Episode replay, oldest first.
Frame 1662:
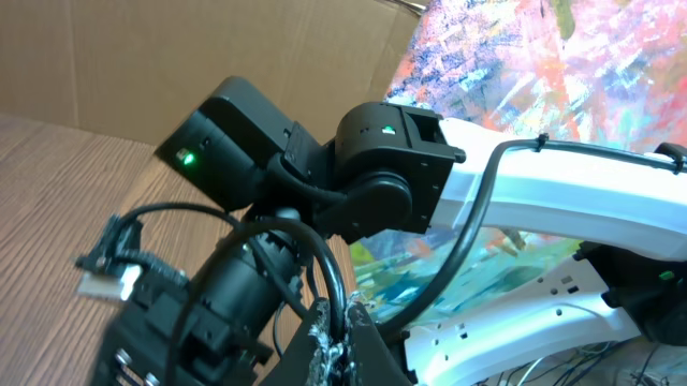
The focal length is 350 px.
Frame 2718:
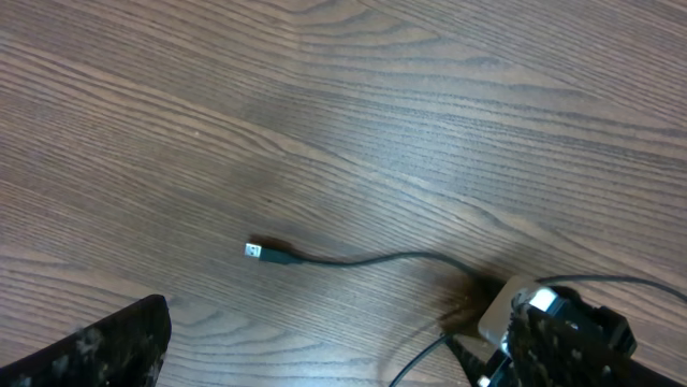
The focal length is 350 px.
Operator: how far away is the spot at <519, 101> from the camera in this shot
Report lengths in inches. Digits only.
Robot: 11.8
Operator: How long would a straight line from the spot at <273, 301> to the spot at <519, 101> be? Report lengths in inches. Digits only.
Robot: 10.8
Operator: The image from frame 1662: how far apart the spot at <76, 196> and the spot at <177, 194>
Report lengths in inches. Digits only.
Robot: 6.2
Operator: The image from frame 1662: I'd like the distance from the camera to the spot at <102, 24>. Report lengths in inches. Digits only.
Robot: 24.0
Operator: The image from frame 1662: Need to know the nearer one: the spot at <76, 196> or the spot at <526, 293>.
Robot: spot at <526, 293>
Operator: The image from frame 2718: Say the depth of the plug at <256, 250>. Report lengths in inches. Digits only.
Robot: 11.5
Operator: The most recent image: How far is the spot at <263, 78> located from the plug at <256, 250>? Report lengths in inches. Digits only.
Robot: 5.6
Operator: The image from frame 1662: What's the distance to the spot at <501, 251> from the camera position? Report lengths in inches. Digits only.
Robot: 46.1
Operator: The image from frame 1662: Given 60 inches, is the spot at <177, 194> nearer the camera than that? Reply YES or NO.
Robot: YES
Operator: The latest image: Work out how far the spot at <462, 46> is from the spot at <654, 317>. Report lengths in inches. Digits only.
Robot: 12.0
